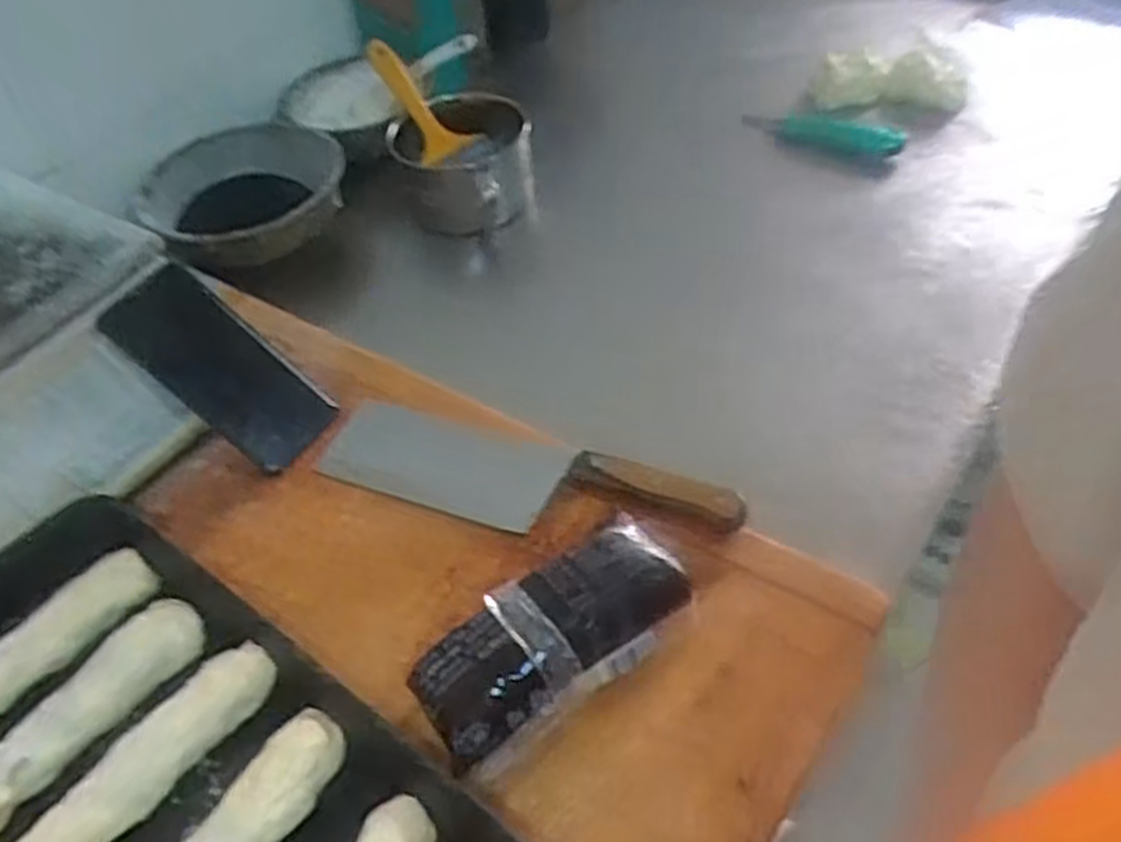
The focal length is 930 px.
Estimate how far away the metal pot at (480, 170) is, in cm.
81.5
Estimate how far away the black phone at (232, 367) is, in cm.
66.1
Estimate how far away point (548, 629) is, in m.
0.50
